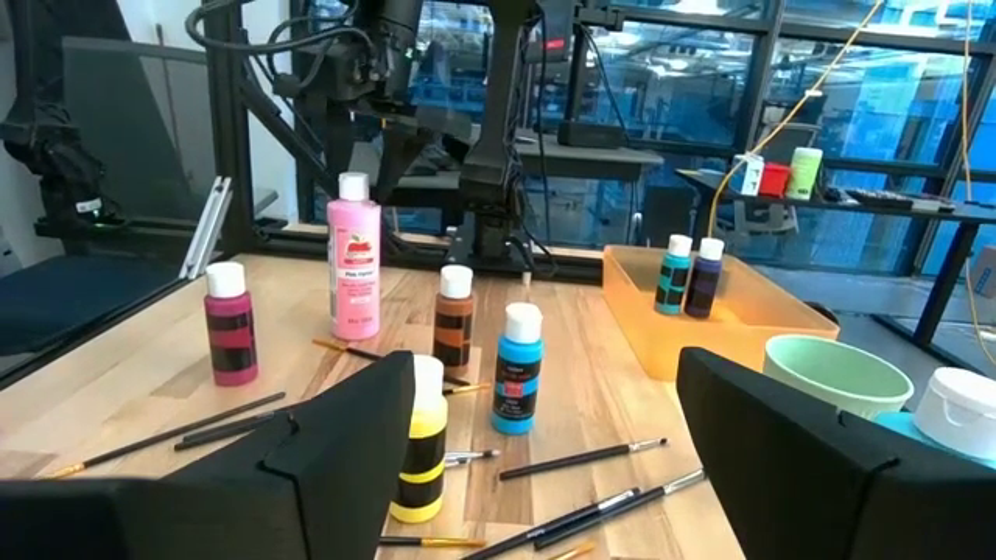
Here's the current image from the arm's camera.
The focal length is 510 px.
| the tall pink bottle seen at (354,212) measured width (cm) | 4.6 |
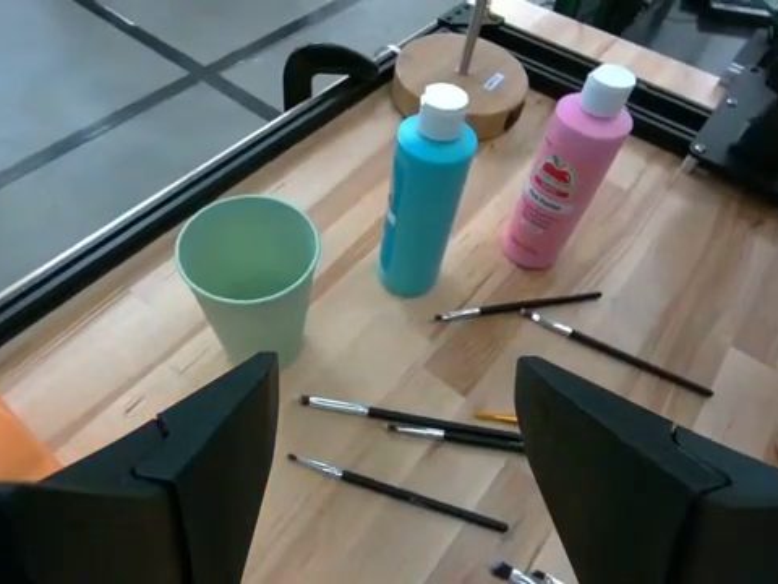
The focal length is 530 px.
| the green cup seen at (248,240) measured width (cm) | 7.6 |
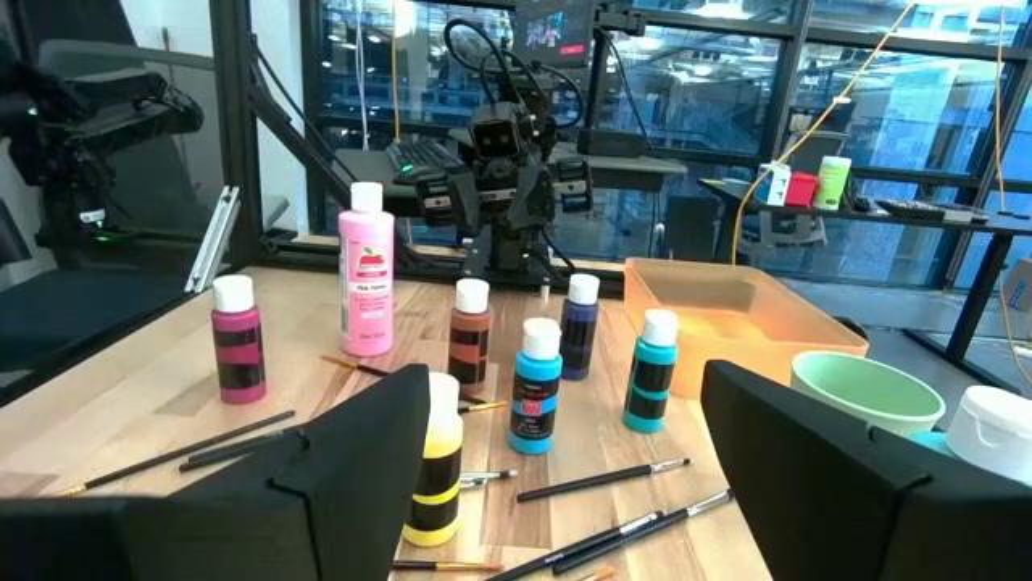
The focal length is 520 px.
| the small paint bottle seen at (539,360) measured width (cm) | 3.1 |
